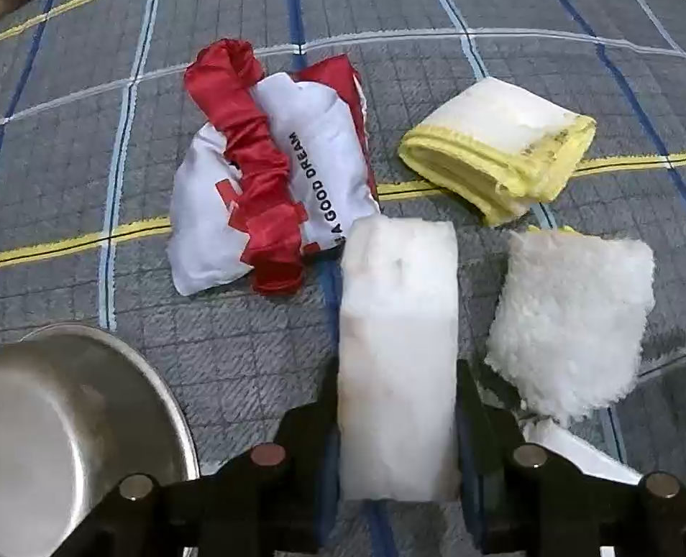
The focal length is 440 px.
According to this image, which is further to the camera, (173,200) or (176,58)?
(176,58)

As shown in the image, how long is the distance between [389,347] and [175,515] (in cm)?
5.7

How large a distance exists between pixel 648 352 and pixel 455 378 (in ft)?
0.44

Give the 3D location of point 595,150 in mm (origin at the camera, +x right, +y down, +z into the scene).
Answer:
(139, -71, 208)

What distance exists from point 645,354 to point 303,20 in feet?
0.89

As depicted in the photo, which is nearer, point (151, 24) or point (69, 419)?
point (69, 419)

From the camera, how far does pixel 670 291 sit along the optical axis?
6.96 inches

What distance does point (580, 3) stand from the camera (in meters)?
0.26

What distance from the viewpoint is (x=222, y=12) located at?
24.8 cm

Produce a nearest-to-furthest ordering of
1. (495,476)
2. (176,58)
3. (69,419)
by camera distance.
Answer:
(495,476), (69,419), (176,58)

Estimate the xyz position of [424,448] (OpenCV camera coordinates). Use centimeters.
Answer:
(1.7, 3.8, 9.1)

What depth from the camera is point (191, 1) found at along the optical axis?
252mm

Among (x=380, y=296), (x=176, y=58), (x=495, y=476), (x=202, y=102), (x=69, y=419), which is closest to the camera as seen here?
(x=495, y=476)

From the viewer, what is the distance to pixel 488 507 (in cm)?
6.8

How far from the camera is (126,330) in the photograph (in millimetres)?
177

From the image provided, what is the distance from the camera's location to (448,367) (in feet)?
0.31

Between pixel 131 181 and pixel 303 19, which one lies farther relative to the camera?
pixel 303 19

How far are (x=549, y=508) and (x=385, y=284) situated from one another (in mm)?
59

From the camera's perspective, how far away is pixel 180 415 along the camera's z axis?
0.536ft

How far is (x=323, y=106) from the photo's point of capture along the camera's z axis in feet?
0.55

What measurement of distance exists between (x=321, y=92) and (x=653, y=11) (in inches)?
13.60

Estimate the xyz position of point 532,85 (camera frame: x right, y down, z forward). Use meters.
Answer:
(0.110, -0.114, 0.225)

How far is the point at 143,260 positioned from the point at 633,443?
23.3cm
